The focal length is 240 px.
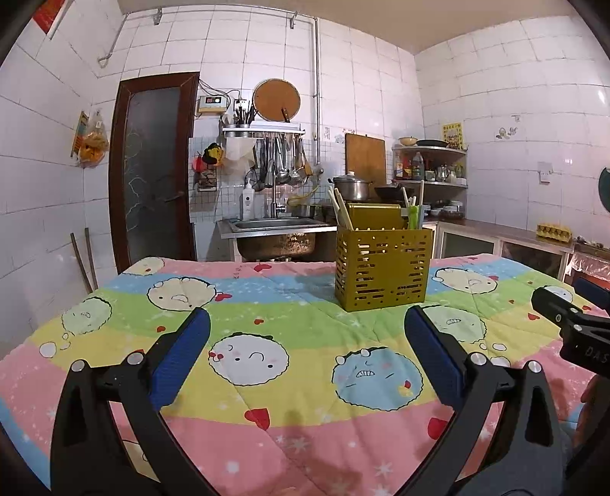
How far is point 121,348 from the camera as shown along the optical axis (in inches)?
8.38

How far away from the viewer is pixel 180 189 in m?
1.44

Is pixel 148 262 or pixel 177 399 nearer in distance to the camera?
pixel 177 399

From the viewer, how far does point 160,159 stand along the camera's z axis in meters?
1.34

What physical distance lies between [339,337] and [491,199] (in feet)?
7.00

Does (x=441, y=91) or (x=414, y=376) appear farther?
(x=441, y=91)

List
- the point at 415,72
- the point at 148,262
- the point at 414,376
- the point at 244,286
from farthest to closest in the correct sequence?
the point at 415,72 → the point at 148,262 → the point at 244,286 → the point at 414,376

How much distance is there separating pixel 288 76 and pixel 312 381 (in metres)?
1.99

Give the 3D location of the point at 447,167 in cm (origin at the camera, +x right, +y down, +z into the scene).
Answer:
(133.7, -75.0, 184.2)

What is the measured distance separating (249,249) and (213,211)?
20.80 inches

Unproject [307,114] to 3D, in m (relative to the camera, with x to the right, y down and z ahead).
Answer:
(0.022, -1.042, 1.652)

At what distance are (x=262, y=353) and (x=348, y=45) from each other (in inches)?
99.67

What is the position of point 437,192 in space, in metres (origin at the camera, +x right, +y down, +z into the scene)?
(1.379, -0.565, 2.139)

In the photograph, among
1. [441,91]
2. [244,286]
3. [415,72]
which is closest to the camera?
[244,286]

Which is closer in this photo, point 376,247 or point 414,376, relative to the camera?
point 414,376

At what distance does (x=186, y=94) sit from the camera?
1.28 m

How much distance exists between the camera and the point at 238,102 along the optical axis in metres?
1.41

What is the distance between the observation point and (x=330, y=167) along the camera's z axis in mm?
1818

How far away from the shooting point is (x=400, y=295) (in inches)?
14.57

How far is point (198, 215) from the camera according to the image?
1520 mm

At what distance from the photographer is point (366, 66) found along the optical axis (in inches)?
68.98

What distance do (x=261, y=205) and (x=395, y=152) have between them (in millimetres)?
1385

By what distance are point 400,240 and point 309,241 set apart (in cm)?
98.3
